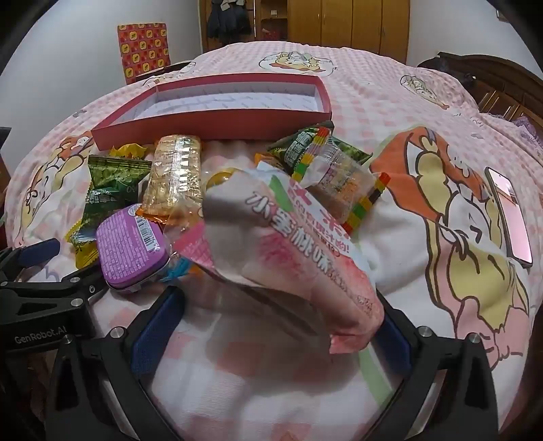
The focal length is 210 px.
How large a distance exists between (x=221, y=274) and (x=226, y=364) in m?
0.046

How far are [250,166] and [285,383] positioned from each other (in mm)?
146

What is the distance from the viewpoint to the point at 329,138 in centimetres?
12.2

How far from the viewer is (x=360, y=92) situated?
0.326 m

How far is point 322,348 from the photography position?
8.0cm

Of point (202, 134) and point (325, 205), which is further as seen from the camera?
point (202, 134)

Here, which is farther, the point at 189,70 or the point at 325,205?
the point at 189,70

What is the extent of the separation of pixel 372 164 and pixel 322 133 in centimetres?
6.3

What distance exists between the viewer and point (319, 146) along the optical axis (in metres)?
0.124

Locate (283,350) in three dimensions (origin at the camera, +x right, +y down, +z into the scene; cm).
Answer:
(0.5, 5.5, 8.2)

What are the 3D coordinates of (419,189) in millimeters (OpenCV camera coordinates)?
(120, -31, 137)

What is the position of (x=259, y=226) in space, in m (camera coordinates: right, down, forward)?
(-0.004, 0.000, 0.065)

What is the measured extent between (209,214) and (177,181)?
0.081 meters

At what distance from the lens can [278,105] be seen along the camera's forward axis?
0.754ft

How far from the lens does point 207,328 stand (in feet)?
0.294

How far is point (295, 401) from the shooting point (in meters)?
0.066

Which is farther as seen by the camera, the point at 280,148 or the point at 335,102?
the point at 335,102

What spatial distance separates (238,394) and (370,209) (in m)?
0.131

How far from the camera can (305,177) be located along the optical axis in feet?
0.403

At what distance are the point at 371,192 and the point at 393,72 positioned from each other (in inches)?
36.40

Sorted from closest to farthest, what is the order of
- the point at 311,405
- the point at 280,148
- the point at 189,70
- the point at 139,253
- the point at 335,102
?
the point at 311,405 < the point at 139,253 < the point at 280,148 < the point at 335,102 < the point at 189,70

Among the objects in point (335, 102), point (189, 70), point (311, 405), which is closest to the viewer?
point (311, 405)

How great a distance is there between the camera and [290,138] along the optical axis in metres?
0.156
